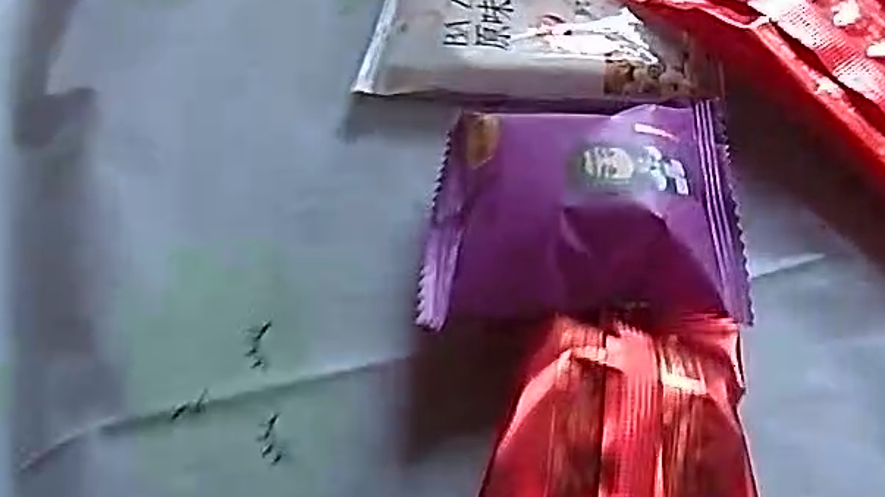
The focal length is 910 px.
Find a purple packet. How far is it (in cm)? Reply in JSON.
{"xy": [578, 214], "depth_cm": 16.4}
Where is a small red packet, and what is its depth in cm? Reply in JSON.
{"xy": [625, 478], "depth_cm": 14.3}
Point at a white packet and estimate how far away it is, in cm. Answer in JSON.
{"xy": [505, 31], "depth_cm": 20.9}
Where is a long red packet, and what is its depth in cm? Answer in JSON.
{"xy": [860, 90], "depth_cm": 19.8}
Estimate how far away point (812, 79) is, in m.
0.20
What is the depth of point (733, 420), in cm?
15.2
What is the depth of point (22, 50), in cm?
21.9
